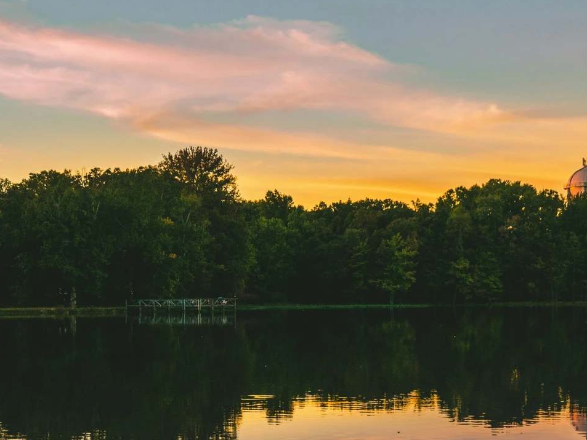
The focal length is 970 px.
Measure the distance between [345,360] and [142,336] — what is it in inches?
758

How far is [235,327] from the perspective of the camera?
63752 millimetres

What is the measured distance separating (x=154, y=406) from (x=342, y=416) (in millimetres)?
4568

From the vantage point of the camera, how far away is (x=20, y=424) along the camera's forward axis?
65.6ft

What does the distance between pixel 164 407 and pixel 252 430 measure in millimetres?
4125

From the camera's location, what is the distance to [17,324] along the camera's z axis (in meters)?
68.9

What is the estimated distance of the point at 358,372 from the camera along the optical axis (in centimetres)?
3053

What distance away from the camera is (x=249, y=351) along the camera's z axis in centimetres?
3987

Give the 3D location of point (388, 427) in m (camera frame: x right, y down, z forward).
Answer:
(1.87, 4.05, 18.73)

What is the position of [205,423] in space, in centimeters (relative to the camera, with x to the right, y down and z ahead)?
(-175, 411, 1976)

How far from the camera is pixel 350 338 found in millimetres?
50011

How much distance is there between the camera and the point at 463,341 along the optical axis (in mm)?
46072

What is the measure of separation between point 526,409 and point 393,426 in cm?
384

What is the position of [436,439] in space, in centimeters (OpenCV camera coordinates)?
(257, 394, 1716)

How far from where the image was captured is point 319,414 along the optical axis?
20775 mm

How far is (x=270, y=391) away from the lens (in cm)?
2514

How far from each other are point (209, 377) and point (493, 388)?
8.51 meters

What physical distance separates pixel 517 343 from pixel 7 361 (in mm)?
22144
